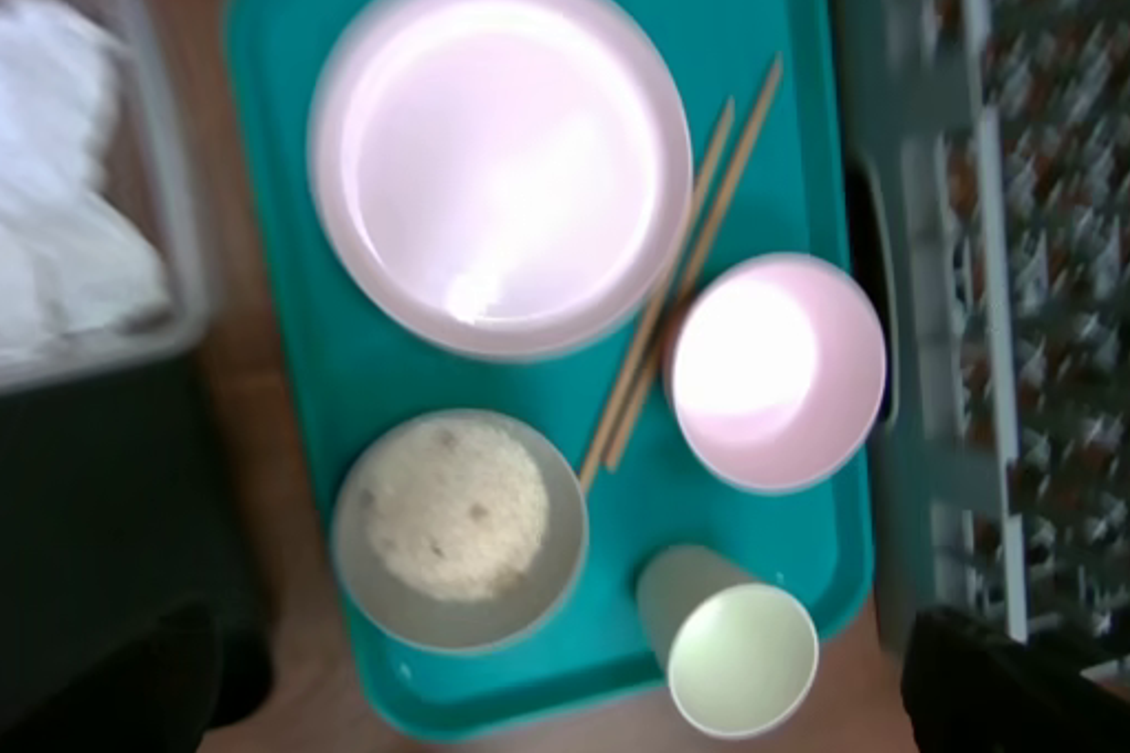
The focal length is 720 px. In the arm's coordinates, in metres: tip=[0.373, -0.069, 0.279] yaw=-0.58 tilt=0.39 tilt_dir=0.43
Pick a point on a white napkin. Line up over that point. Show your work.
White napkin: at (5, 266)
Spot straight below the gripper: (447, 373)
Error right in the picture ≈ -0.195 m
Error up in the picture ≈ 0.053 m
Picture right, in the arm's axes = (cos(yaw), sin(yaw)) = (cos(-0.58), sin(-0.58)) = (0.836, -0.548)
Picture up, in the arm's axes = (-sin(yaw), cos(yaw)) = (0.548, 0.836)
Move = error right · picture right + error up · picture up = -0.195 · (0.836, -0.548) + 0.053 · (0.548, 0.836) = (-0.134, 0.151) m
Target = tip + move = (0.373, -0.069) + (-0.134, 0.151) = (0.239, 0.082) m
Distance to move = √((-0.134)² + 0.151²) = 0.202 m
Lined up to begin with (within 0.02 m)? 0.202 ≥ 0.02, so no
